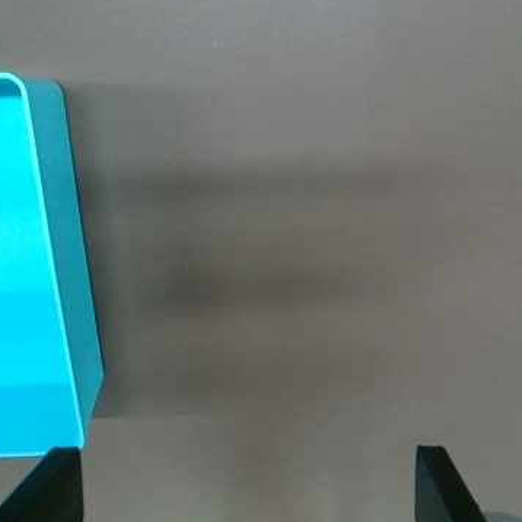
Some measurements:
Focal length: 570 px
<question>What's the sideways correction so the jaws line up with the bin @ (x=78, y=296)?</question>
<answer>My estimate is 17.8 centimetres to the left.</answer>
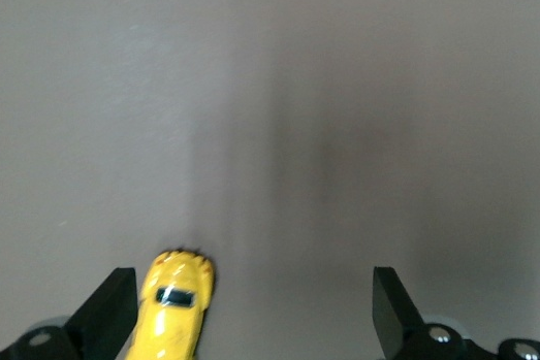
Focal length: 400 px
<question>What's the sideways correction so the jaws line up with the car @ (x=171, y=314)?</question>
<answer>My estimate is 6.1 centimetres to the left.</answer>
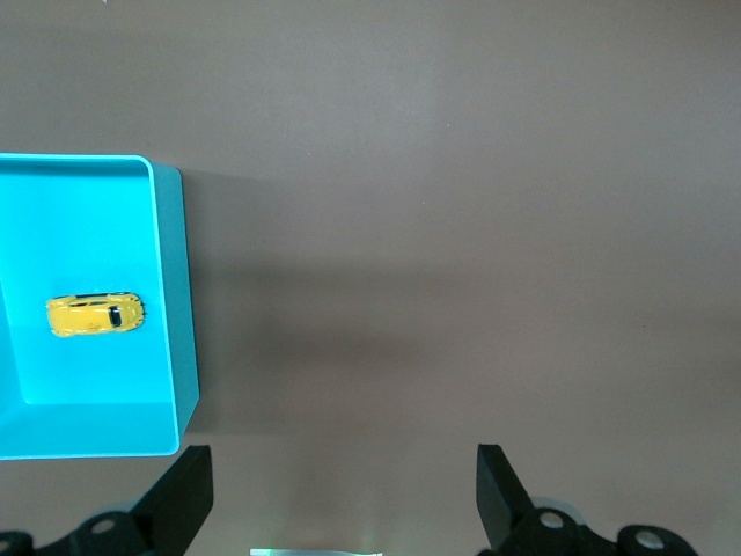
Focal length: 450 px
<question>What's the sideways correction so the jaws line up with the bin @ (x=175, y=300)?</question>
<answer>My estimate is 20.4 centimetres to the left.</answer>
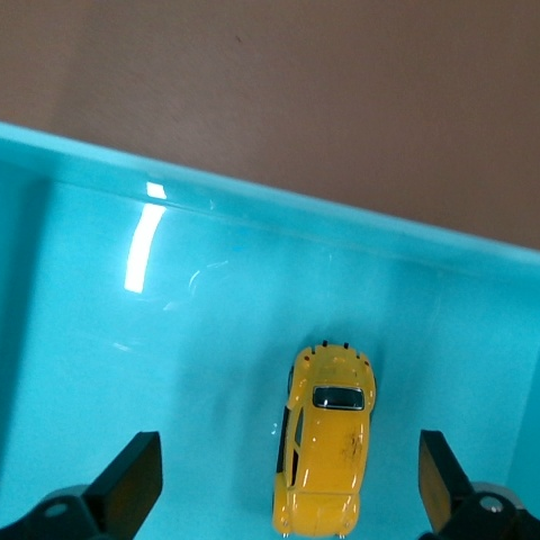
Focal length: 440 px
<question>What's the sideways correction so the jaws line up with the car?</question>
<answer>My estimate is 1.3 centimetres to the right.</answer>
